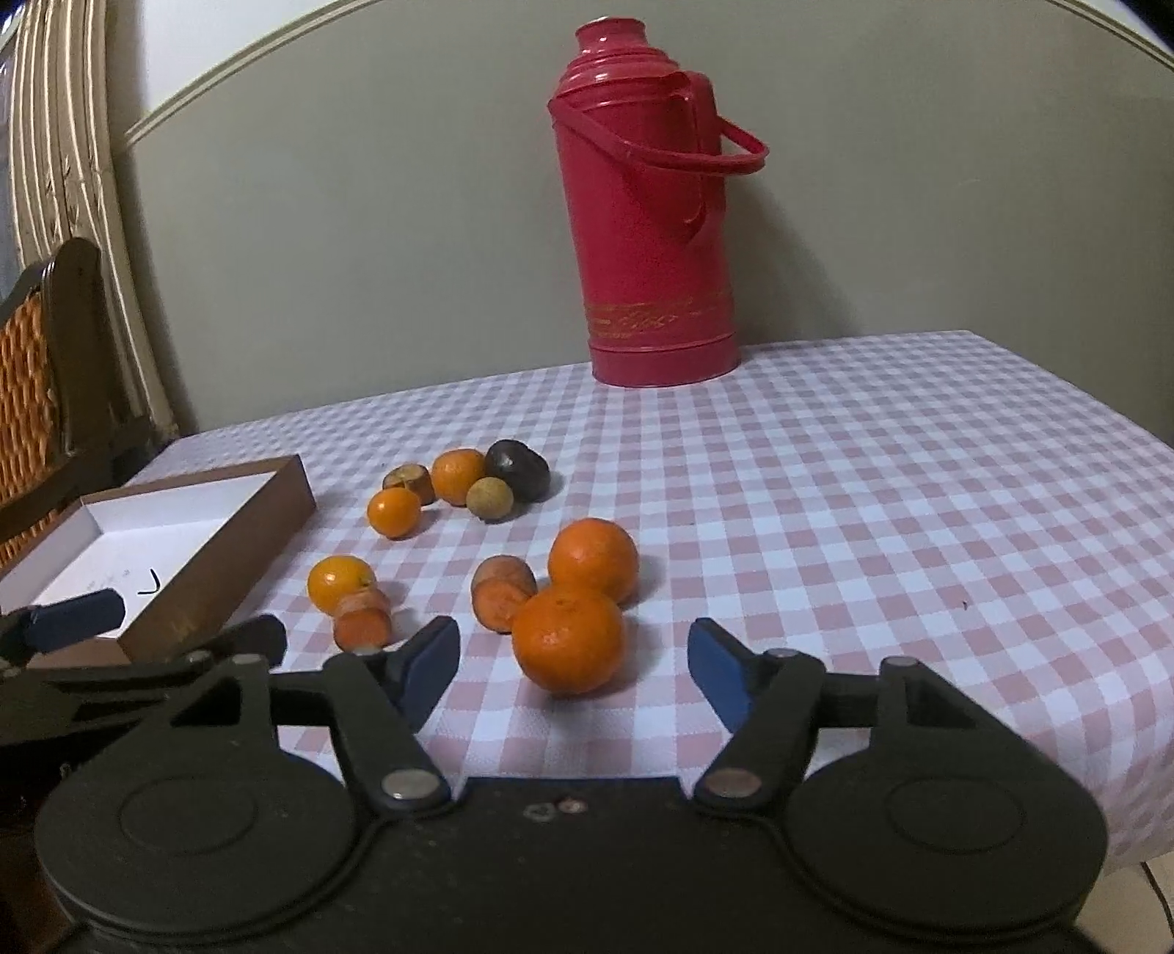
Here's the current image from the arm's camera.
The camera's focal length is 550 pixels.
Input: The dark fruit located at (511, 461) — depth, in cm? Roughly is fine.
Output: 32
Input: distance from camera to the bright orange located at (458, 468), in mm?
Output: 330
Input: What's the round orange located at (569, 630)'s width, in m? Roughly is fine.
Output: 0.04
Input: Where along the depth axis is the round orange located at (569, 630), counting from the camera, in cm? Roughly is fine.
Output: 18
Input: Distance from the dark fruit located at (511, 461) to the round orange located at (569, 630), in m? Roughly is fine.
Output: 0.16
